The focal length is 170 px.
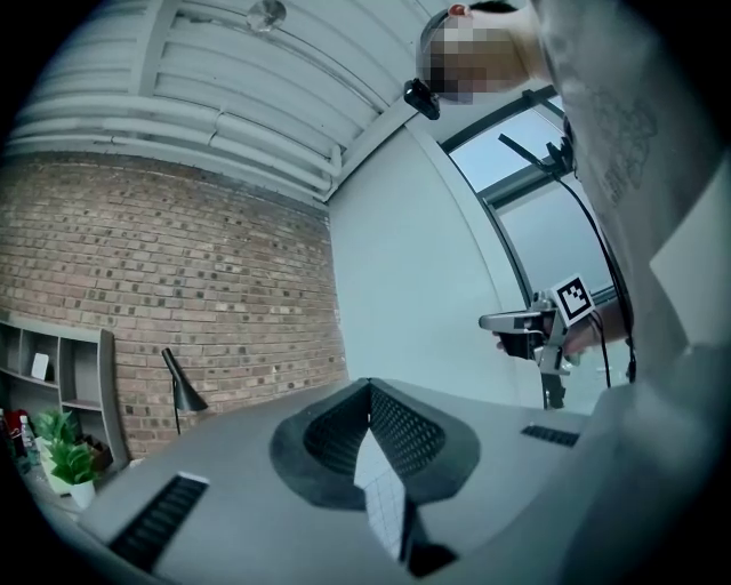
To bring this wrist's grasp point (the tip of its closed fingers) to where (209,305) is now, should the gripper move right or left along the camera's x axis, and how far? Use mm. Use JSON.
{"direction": "left", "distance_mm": 846}

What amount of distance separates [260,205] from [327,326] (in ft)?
3.543

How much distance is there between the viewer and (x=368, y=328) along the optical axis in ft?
3.712

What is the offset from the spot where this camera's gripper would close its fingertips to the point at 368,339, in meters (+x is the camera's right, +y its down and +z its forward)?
(0.013, 0.260, 1.011)

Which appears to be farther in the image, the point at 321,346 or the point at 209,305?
the point at 321,346

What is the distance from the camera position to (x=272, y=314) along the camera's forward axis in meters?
0.985

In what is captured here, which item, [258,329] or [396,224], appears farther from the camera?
[396,224]

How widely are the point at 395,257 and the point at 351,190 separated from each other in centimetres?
90.1

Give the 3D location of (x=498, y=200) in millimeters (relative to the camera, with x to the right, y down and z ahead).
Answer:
(862, -599, 872)

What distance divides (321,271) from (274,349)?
698 millimetres

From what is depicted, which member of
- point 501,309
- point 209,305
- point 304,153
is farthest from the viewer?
point 304,153

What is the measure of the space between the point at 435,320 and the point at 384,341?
1.157 feet

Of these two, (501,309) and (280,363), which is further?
(280,363)

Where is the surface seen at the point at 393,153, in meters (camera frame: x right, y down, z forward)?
(0.223, -1.103, 1.137)

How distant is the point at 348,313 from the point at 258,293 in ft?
2.099

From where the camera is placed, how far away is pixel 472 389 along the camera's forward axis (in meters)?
0.646

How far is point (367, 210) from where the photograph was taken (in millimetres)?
1272

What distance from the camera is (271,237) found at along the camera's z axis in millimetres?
1138

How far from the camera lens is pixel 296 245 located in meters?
1.273

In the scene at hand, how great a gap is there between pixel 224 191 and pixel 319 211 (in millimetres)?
857

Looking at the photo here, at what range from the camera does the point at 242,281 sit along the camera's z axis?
91.2 cm

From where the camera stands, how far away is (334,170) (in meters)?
1.183

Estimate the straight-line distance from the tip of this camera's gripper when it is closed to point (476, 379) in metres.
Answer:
0.795

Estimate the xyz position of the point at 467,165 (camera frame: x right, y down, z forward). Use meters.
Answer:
(0.766, -0.958, 1.002)

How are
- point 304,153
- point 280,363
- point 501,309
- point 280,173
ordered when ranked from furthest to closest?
1. point 280,173
2. point 304,153
3. point 280,363
4. point 501,309

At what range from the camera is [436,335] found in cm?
80.6

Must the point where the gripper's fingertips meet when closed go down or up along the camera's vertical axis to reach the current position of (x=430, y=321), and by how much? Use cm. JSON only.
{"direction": "down", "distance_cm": 9.3}
